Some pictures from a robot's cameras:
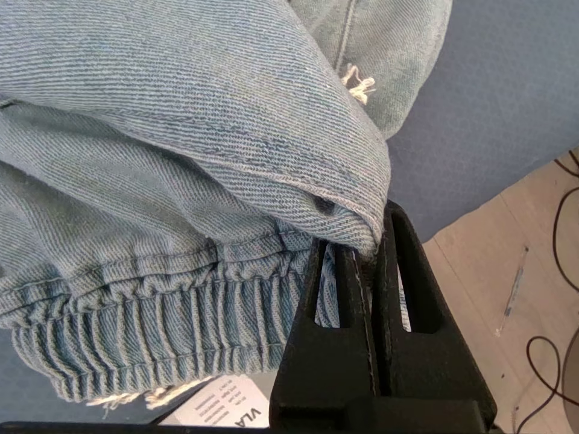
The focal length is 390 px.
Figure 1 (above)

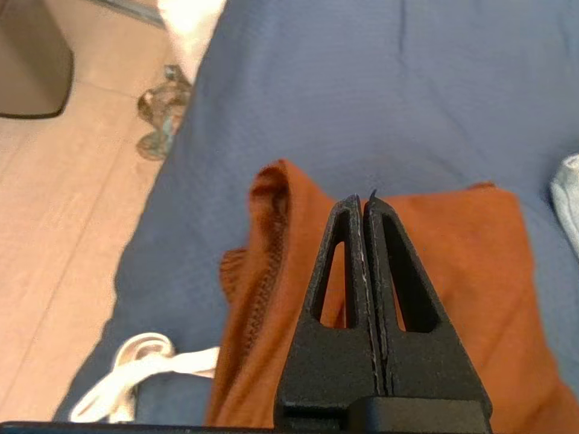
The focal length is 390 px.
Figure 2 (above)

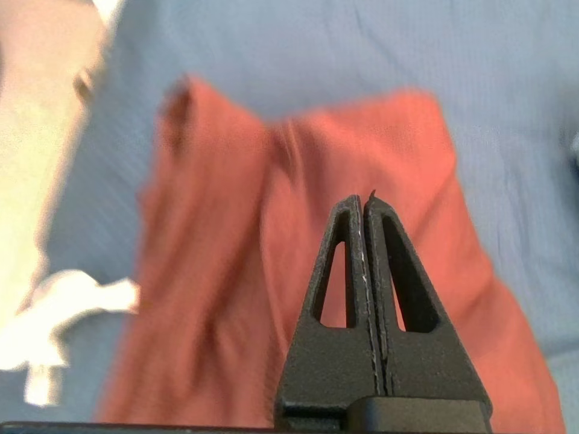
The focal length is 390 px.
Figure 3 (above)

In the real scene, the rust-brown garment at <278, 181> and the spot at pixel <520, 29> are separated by 33.0cm, point to point.
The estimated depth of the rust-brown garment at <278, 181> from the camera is 23.7cm.
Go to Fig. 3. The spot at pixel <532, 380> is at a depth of 21.7cm.
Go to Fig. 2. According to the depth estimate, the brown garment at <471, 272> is 21.2cm from the camera.
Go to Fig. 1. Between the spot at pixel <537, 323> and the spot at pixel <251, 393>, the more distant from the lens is the spot at pixel <537, 323>.
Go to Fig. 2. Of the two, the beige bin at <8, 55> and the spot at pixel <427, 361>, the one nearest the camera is the spot at pixel <427, 361>.
